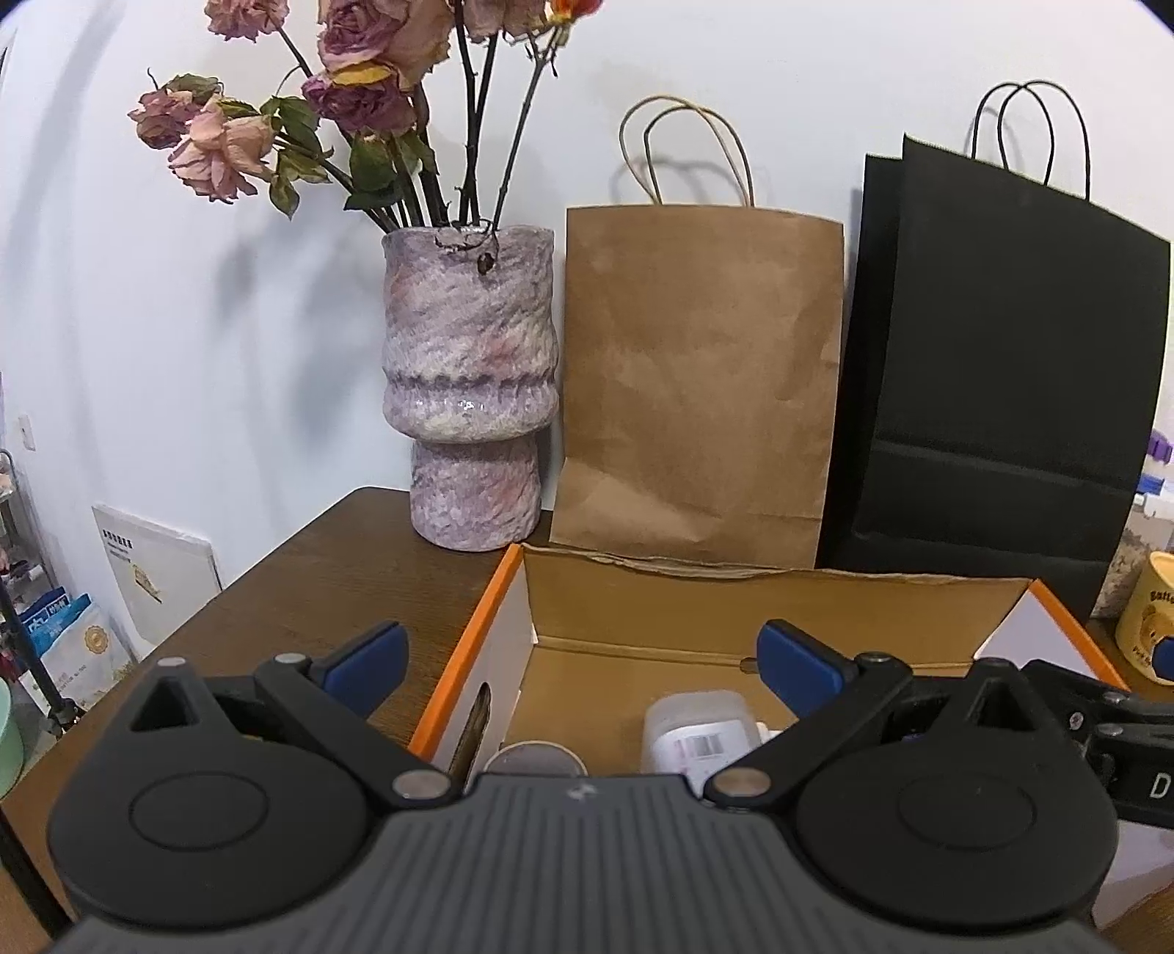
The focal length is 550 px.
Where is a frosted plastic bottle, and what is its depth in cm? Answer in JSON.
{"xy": [695, 733], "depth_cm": 17.9}
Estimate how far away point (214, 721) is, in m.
0.06
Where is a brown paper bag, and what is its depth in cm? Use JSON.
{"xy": [703, 316], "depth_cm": 35.7}
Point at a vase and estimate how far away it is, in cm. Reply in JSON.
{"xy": [470, 352], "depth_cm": 34.0}
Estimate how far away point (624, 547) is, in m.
0.41
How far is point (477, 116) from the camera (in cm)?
26.3
